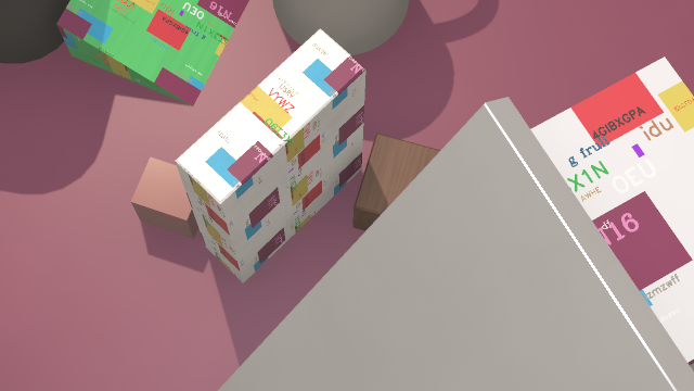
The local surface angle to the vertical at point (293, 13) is 0°.
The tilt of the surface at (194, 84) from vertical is 63°.
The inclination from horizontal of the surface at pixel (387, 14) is 90°.
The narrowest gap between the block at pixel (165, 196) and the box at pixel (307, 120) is 0.7 cm.
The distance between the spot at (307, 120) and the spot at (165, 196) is 10.9 cm.
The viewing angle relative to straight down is 20°.
